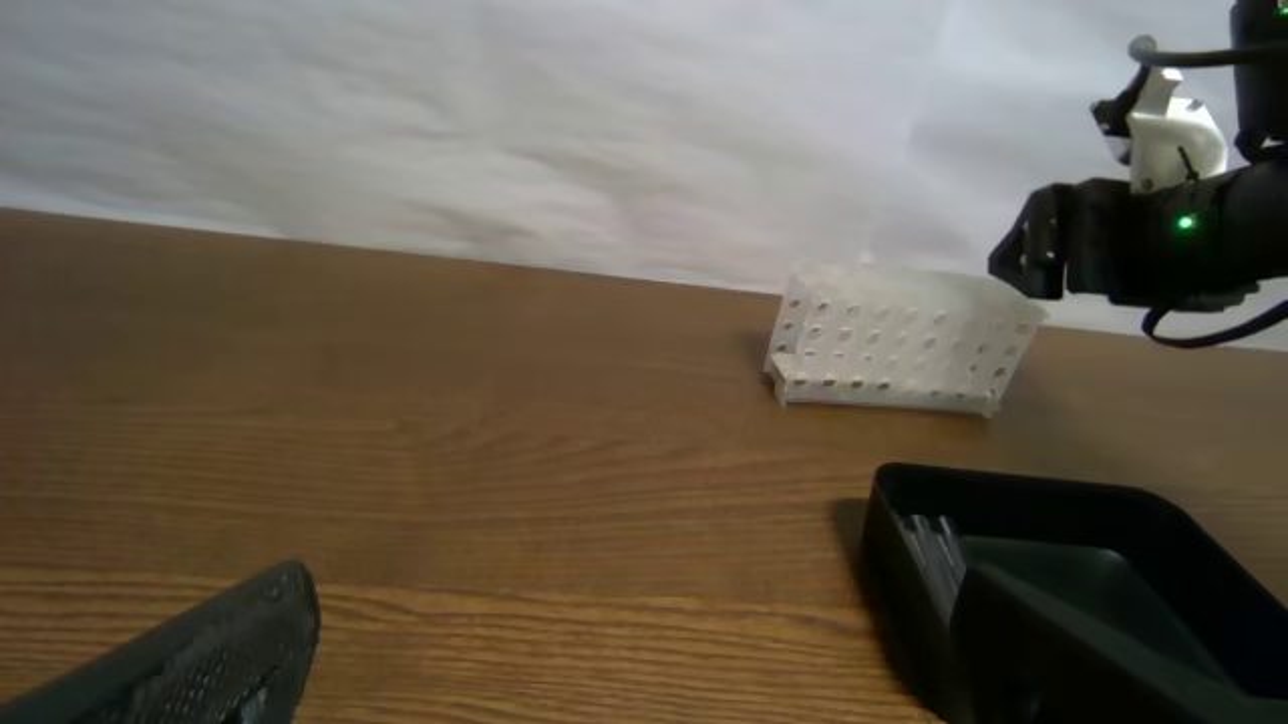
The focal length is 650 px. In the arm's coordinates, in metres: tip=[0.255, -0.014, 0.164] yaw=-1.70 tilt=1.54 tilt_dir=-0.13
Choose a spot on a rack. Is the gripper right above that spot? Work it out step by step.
Rack: pixel (908, 344)
Spot straight below the gripper: below the picture
Offset right in the picture ≈ 0.194 m
Offset up in the picture ≈ 0.362 m
Picture right, in the arm's axes = (cos(yaw), sin(yaw)) = (cos(-1.70), sin(-1.70)) = (-0.129, -0.992)
Picture up, in the arm's axes = (-sin(yaw), cos(yaw)) = (0.992, -0.129)
Move = offset right × picture right + offset up × picture up = 0.194 × (-0.129, -0.992) + 0.362 × (0.992, -0.129) = (0.334, -0.239) m
Target = tip + move = (0.255, -0.014) + (0.334, -0.239) = (0.589, -0.253) m
Length of the move = √(0.334² + (-0.239)²) = 0.411 m
Lined up (within 0.02 m)? 0.411 ≥ 0.02, so no
